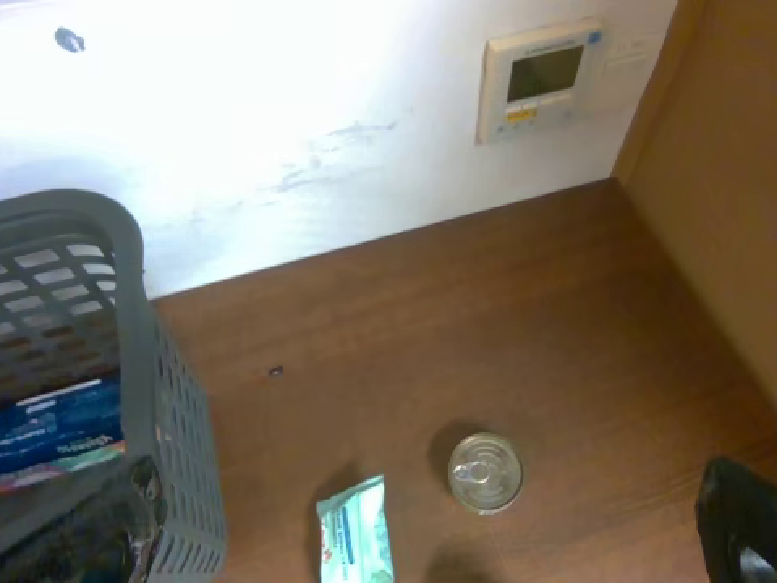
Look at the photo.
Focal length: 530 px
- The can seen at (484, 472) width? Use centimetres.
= 7.7
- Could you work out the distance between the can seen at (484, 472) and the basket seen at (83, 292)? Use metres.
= 0.399
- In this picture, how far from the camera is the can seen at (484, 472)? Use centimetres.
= 52.3
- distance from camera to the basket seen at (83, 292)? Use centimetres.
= 44.0
